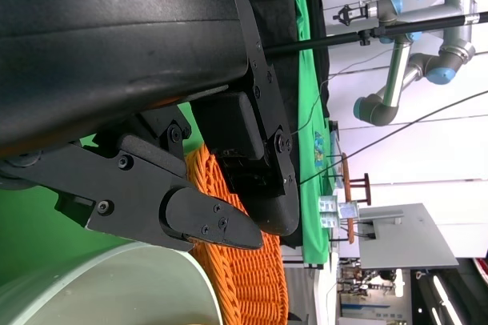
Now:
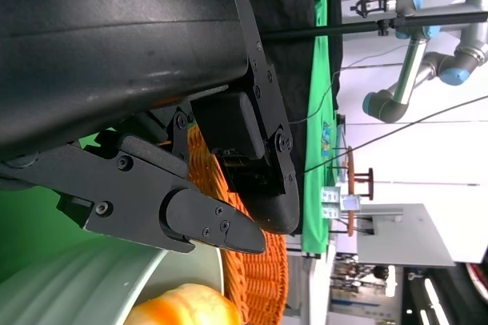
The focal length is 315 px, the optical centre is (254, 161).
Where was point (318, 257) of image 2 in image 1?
[321, 267]
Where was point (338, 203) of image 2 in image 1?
[335, 212]
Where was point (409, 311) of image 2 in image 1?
[420, 310]
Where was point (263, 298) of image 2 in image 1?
[264, 320]
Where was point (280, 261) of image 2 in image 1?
[278, 281]
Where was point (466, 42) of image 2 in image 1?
[449, 42]
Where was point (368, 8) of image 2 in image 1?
[350, 16]
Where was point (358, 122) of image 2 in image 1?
[352, 127]
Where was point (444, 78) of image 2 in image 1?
[431, 77]
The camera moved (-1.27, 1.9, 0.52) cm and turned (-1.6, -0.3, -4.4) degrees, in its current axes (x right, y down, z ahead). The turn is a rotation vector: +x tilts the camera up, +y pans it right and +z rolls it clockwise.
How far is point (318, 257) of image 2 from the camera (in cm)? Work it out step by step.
Match in image 1: (321, 267)
Lens distortion: small
Without the rotation = (321, 267) rotated by (1.6, 0.3, 4.4) degrees = (314, 262)
Shift in y = 262 - 257 = 5 px, too small to triangulate
Depth ≈ 102.0 cm
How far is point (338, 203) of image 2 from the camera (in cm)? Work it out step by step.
Match in image 1: (335, 212)
Lens distortion: small
Without the rotation = (335, 212) rotated by (1.6, 0.3, 4.4) degrees = (333, 209)
Shift in y = 209 - 203 = 6 px, too small to triangulate
Depth ≈ 101.1 cm
